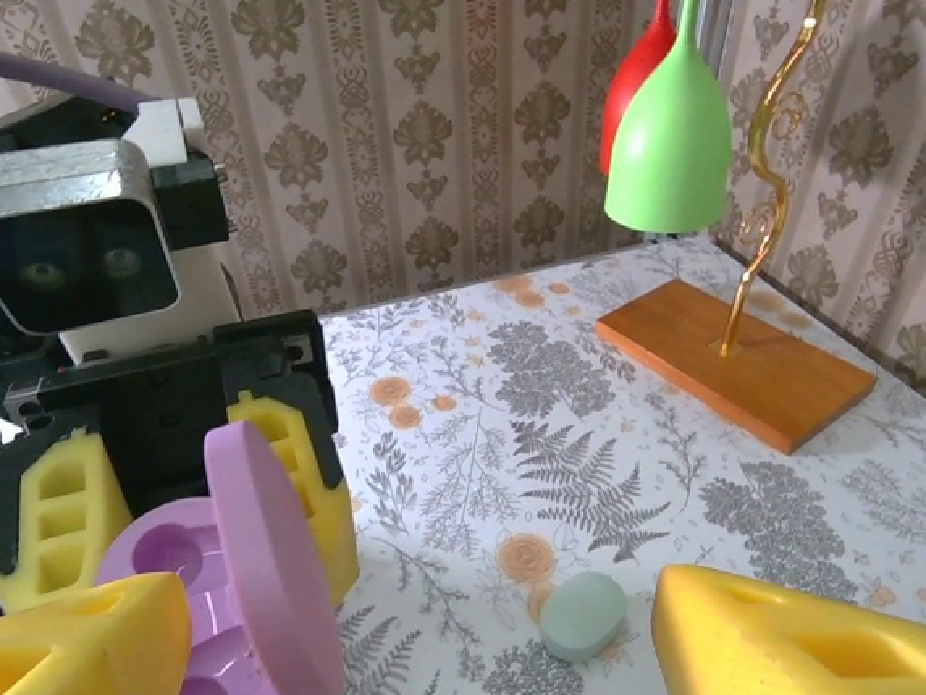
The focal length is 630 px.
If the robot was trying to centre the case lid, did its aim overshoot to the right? Yes
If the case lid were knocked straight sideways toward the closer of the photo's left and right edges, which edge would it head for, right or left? Left
